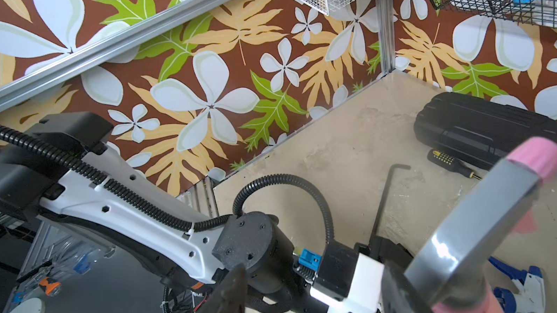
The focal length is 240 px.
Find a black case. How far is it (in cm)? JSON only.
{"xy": [476, 128], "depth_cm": 49.6}
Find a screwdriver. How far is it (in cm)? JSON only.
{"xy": [448, 162], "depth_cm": 51.5}
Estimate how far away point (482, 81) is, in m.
0.611
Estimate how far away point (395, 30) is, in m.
0.786
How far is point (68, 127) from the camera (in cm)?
22.6
